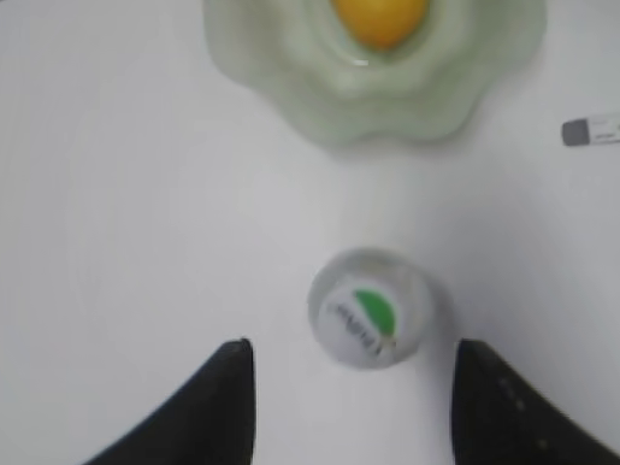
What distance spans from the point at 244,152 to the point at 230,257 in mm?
70

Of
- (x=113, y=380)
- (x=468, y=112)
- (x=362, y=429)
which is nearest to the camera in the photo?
(x=468, y=112)

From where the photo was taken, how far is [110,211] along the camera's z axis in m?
0.407

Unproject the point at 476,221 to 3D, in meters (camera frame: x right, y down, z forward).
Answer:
(0.104, -0.007, 0.367)

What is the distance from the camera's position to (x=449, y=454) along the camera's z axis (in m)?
0.362

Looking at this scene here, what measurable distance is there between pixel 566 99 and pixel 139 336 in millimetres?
313

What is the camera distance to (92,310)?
1.330 ft

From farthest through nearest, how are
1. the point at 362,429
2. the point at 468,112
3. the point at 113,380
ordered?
the point at 113,380
the point at 362,429
the point at 468,112

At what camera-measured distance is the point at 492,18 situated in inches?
13.65

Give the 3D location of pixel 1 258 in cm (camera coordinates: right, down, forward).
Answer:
(-21.0, 1.8, 41.8)

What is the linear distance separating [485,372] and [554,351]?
0.285 metres

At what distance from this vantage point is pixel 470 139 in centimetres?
37.0

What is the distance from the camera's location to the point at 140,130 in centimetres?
40.7

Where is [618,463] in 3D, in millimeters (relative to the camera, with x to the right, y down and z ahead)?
(39, 30, 75)

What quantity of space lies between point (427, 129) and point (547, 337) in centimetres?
14.6

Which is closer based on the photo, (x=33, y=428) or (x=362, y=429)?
(x=362, y=429)

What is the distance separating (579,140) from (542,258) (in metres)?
0.075

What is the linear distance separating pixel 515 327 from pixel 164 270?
0.749ft

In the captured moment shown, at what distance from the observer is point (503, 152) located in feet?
1.202

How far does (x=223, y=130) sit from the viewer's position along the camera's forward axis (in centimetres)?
39.8

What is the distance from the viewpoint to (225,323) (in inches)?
15.34

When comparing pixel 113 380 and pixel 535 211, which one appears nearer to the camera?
pixel 535 211
